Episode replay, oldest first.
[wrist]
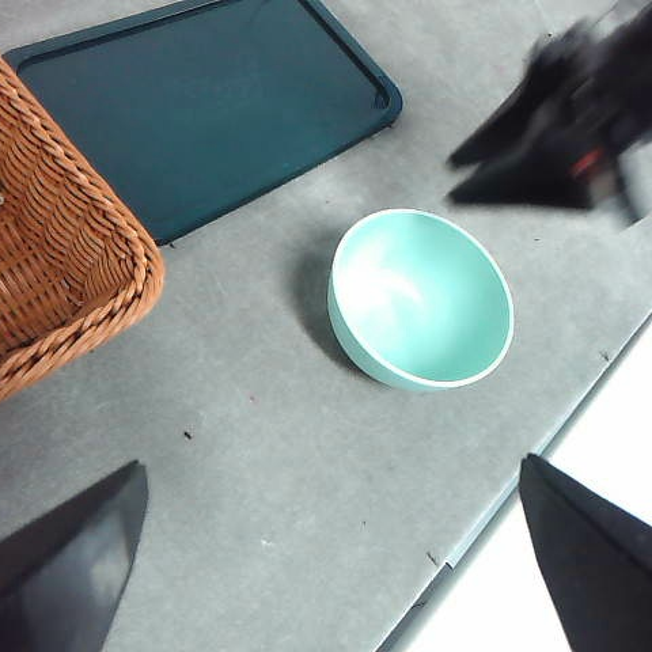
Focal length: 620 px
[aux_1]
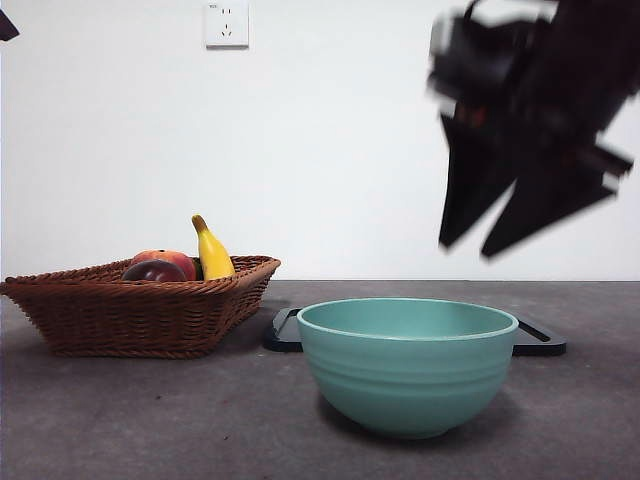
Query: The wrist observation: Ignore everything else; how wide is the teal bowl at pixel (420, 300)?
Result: Approximately 123mm.
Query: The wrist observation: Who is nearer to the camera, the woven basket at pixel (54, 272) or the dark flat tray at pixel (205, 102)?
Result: The woven basket is nearer.
